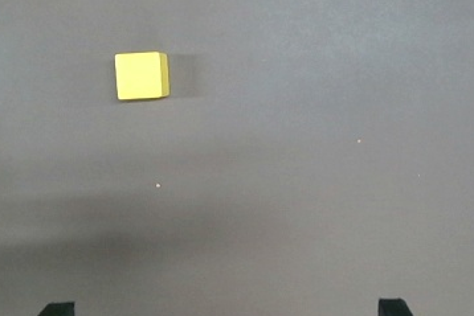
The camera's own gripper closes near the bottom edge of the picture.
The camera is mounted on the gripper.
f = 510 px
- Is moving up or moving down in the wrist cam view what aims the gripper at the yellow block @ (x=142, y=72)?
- up
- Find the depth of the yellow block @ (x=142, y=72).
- 0.556 meters
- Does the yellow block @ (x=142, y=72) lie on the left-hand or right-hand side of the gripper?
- left
